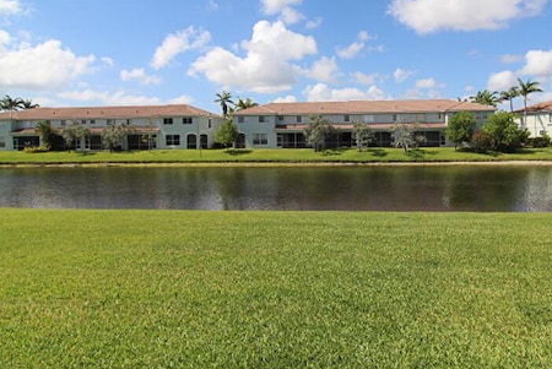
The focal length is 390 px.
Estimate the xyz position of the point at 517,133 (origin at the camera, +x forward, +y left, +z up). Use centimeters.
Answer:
(4510, -2992, 633)

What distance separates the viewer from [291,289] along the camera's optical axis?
520 centimetres

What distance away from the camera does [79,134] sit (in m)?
58.0

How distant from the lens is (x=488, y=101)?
6975 centimetres

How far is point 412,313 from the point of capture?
4342 mm

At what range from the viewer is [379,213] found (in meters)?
11.8

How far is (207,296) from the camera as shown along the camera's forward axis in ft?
16.9

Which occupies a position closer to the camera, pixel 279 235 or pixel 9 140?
pixel 279 235

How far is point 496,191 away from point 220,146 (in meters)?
44.7

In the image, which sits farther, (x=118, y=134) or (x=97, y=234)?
(x=118, y=134)

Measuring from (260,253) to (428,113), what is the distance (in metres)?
53.2

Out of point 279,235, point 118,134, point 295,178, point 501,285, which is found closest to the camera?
point 501,285

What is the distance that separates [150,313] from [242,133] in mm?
54241

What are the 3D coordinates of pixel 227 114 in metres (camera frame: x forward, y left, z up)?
(76.22, 9.19, 13.66)

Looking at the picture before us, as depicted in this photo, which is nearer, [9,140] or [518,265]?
[518,265]

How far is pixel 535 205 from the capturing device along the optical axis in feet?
57.6

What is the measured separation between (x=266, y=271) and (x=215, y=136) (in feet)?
175

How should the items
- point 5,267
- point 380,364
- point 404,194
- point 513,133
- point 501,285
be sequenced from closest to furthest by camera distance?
point 380,364, point 501,285, point 5,267, point 404,194, point 513,133

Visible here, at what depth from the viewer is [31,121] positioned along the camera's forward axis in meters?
65.9

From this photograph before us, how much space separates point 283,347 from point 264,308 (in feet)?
2.96

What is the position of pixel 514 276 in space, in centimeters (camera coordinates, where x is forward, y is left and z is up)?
(531, -339, -131)

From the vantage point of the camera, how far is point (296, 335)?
4037mm

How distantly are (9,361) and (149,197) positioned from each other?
20138 mm
